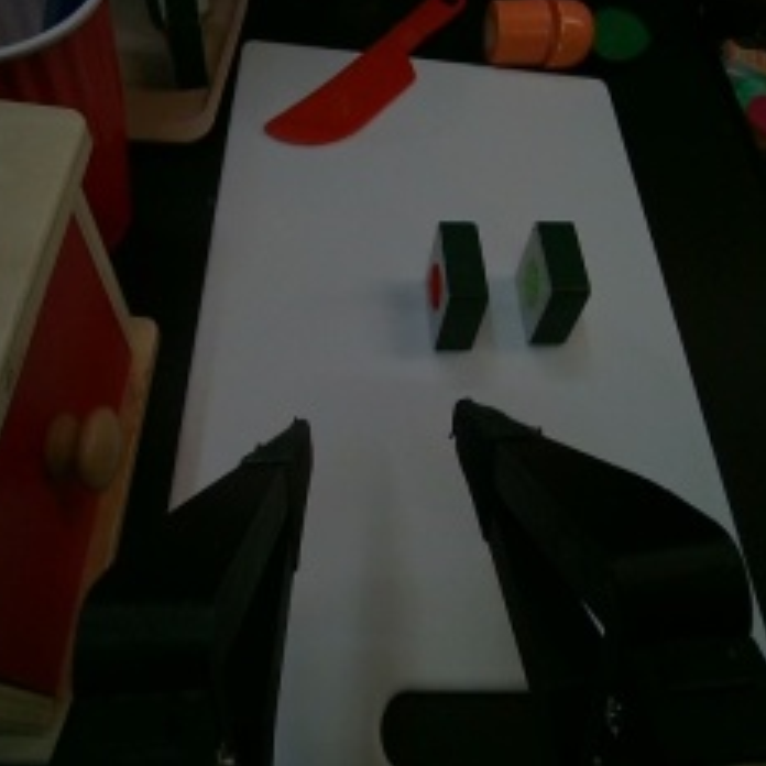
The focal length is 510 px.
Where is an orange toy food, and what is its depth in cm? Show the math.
Location: (546, 34)
Endpoints: (487, 33), (592, 33)
Size in pixels = 592 − 487 = 105 px
True size ≈ 7.4 cm
Distance from the camera = focal length × true size / size in pixels = 510 × 7.4 / 105 = 35.9 cm
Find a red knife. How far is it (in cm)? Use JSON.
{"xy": [364, 74], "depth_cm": 34.1}
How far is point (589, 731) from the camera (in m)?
0.084
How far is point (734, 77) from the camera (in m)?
0.628
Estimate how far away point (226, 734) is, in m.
0.075
